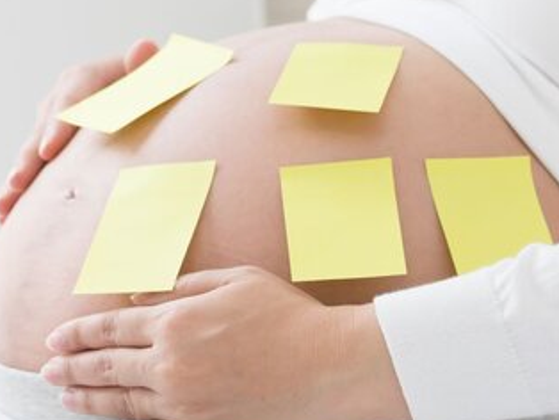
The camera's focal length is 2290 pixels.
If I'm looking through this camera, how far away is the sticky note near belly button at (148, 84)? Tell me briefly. Looks like 1.22 m.
